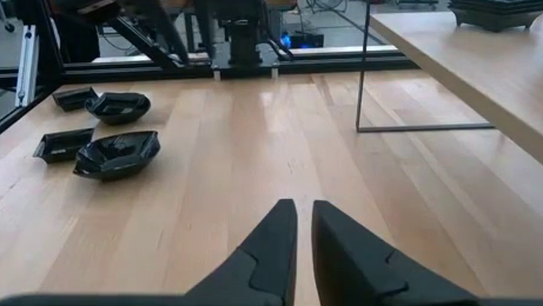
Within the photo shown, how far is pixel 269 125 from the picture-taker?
21.82 inches

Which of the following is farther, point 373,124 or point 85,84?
point 85,84

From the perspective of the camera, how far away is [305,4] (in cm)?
364.9

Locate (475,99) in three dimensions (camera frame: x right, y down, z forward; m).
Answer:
(0.153, -0.040, 0.288)

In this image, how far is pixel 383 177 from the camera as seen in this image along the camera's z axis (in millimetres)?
430

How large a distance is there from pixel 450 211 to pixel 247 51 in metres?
0.488

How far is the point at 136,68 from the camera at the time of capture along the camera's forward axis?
0.746m

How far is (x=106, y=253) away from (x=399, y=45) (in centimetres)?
38.1

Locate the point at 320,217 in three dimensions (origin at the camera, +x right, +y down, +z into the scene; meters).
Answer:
(0.012, 0.016, 0.095)

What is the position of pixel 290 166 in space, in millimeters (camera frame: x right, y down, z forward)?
(22, 16, 452)

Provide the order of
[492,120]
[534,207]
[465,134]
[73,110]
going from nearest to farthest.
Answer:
[492,120], [534,207], [465,134], [73,110]

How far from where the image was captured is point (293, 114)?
0.581 m

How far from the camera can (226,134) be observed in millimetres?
531

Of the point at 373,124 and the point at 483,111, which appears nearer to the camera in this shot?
the point at 483,111

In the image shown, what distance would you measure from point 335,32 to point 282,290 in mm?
3296

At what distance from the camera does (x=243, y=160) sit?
18.45 inches

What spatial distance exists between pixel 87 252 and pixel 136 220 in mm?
53

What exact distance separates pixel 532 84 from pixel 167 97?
1.736 feet

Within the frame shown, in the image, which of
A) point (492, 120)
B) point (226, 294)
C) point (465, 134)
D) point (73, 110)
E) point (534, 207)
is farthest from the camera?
point (73, 110)

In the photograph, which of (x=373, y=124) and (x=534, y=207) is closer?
(x=534, y=207)

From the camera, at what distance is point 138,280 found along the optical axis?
301 millimetres

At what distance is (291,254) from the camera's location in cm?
7.4

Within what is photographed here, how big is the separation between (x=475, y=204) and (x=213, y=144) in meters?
0.314
